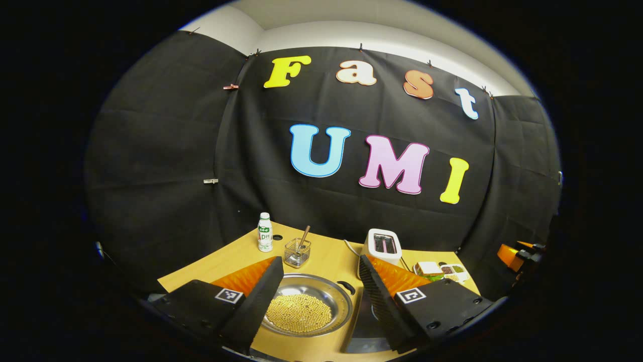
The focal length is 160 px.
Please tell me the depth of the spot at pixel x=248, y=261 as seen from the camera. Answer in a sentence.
I'd say 517 mm.
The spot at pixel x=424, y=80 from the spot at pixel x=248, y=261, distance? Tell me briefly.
roughly 1448 mm
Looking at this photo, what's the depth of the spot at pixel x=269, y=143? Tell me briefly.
881 mm.
